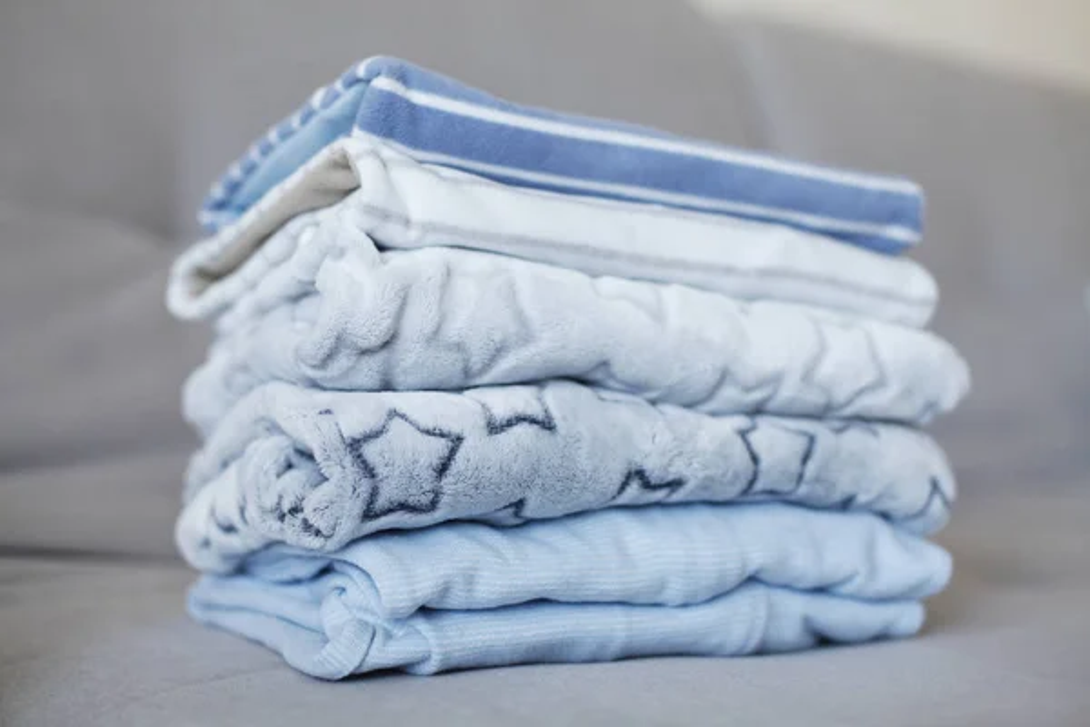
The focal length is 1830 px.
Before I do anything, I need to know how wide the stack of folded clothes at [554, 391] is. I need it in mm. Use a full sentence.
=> Measured across, the stack of folded clothes at [554, 391] comes to 264 millimetres.
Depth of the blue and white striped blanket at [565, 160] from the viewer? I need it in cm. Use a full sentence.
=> From the lens, the blue and white striped blanket at [565, 160] is about 67.6 centimetres away.
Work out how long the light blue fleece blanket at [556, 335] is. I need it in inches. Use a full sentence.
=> The span of the light blue fleece blanket at [556, 335] along its longest direction is 10.4 inches.
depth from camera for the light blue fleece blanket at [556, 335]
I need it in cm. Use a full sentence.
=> From where the picture was taken, the light blue fleece blanket at [556, 335] is about 62.6 centimetres away.
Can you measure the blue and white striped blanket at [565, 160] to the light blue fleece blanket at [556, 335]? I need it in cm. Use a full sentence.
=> Going straight from the blue and white striped blanket at [565, 160] to the light blue fleece blanket at [556, 335] covers 8.2 centimetres.
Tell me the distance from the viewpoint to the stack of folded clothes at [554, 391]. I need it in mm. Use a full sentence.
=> In this image, the depth of the stack of folded clothes at [554, 391] is roughly 633 millimetres.
